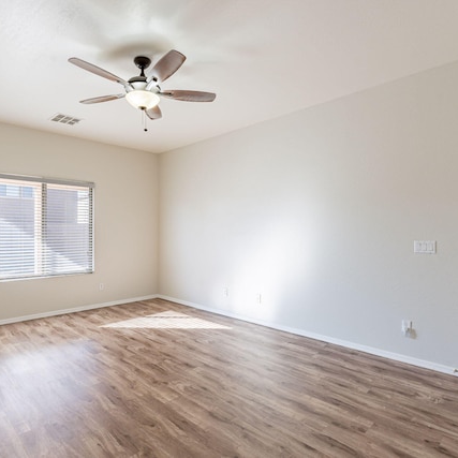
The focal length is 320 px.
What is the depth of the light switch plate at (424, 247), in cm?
302.5
